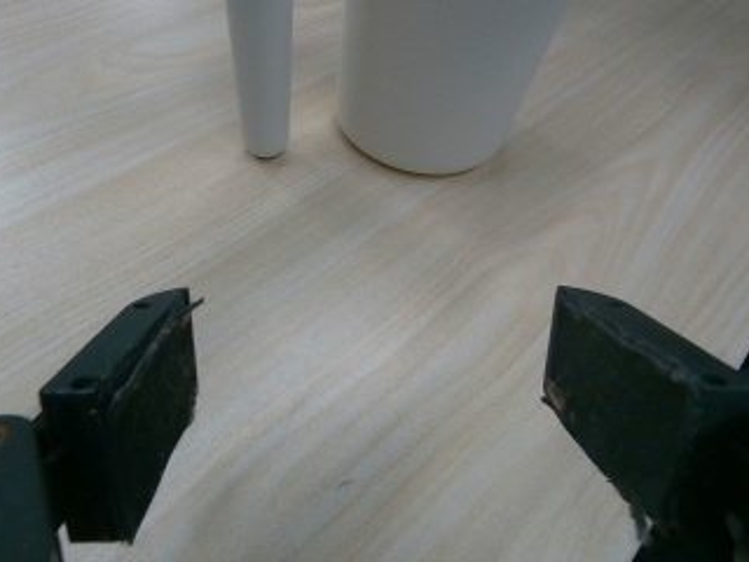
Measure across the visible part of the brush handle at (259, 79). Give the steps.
True size ≈ 1.7 cm
Edges: (237, 79), (289, 79)
Apparent size = 289 - 237 = 52 px
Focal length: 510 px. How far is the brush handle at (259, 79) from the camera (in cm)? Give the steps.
Distance = focal length * true size / apparent size = 510 * 1.7 / 52 = 16.7 cm
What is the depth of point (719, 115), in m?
0.250
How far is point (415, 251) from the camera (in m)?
0.171
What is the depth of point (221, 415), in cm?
12.9
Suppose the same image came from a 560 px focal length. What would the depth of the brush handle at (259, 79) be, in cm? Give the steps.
Distance = focal length * true size / apparent size = 560 * 1.7 / 52 = 18.3 cm
